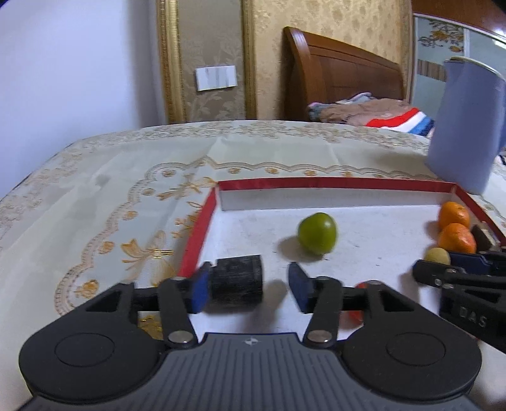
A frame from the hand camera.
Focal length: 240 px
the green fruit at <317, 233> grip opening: 0.033 m
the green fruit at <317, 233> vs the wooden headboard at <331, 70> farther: the wooden headboard
